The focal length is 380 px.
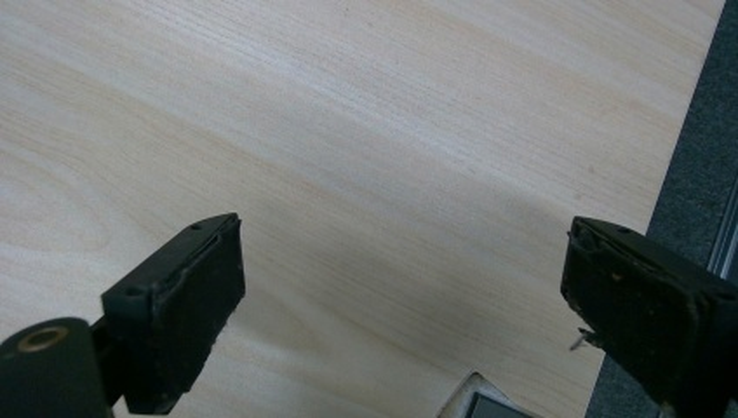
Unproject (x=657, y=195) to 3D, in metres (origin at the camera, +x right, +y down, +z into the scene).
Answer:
(0.104, -0.004, 0.135)

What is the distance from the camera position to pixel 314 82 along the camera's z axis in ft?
0.441

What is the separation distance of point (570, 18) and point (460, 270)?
0.347 ft

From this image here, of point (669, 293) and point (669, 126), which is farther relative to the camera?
point (669, 126)

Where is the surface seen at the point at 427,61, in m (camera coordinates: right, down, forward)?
(0.022, -0.054, 0.138)

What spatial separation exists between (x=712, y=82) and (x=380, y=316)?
113.5 cm

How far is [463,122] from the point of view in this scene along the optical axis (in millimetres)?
135

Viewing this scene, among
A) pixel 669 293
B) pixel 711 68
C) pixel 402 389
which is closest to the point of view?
pixel 669 293

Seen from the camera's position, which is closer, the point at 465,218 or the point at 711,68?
the point at 465,218

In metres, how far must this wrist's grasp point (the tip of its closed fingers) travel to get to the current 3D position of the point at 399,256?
0.018

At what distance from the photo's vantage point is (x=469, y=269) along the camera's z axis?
128 mm

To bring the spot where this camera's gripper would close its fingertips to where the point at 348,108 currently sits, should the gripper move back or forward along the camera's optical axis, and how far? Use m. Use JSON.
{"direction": "forward", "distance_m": 0.021}

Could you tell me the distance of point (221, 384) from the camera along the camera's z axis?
0.118 meters

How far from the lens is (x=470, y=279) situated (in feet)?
0.419

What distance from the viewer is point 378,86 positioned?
0.445ft

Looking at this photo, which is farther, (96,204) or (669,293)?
(96,204)

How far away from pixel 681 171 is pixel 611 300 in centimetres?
100.3

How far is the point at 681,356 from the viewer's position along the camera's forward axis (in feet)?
0.197

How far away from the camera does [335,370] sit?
121mm

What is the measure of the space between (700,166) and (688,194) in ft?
0.237

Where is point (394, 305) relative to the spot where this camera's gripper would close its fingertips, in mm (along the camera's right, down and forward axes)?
(0, 26, 13)

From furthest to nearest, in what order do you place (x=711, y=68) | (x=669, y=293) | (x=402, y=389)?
(x=711, y=68) > (x=402, y=389) > (x=669, y=293)

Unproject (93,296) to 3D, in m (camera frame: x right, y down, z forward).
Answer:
(-0.088, 0.028, 0.120)

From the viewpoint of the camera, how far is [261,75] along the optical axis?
13.4 centimetres

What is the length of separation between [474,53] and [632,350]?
0.358 ft

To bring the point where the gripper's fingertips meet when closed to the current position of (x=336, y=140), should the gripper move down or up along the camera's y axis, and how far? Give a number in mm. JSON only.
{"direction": "up", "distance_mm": 30}

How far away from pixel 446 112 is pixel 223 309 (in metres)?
0.098
